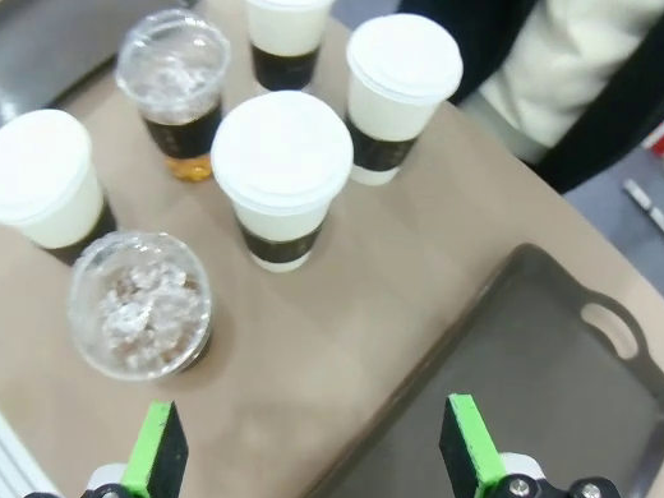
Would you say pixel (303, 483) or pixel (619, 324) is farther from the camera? pixel (619, 324)
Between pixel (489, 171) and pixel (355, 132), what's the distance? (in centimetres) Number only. 18.5
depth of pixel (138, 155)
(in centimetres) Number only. 45.4
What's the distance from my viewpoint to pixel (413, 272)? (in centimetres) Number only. 44.1
